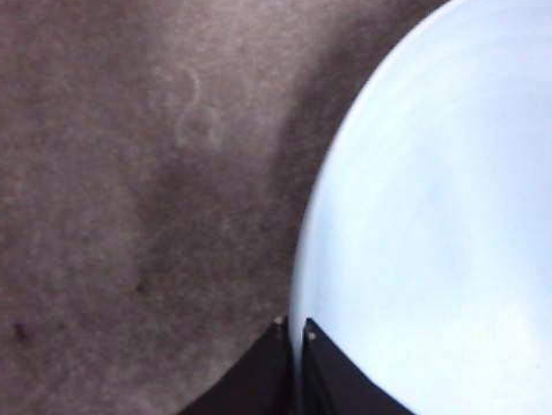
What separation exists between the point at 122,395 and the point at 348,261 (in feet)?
0.224

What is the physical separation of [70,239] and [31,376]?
34mm

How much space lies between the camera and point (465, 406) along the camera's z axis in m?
0.153

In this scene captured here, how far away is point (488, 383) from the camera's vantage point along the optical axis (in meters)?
0.157

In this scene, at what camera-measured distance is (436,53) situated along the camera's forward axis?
14.7 centimetres

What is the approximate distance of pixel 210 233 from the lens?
0.144 m

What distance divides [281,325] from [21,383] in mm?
65

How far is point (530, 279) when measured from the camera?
16.4 cm

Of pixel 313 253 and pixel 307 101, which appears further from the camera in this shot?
pixel 307 101

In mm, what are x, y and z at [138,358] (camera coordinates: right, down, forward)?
(-36, 39, 136)

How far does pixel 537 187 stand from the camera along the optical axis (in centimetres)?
16.7

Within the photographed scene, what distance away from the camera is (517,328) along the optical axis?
161mm

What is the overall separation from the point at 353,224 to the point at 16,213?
0.280 feet

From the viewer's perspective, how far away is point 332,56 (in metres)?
0.158

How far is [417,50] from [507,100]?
40 mm

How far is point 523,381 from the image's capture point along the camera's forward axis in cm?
16.0

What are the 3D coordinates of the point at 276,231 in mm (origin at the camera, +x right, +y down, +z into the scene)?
(0, 7, 149)

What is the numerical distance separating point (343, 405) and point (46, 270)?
0.277 ft

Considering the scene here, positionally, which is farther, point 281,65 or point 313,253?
point 281,65

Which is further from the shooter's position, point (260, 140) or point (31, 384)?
point (260, 140)

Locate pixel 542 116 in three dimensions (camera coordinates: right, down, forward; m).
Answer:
(0.085, -0.029, 0.167)
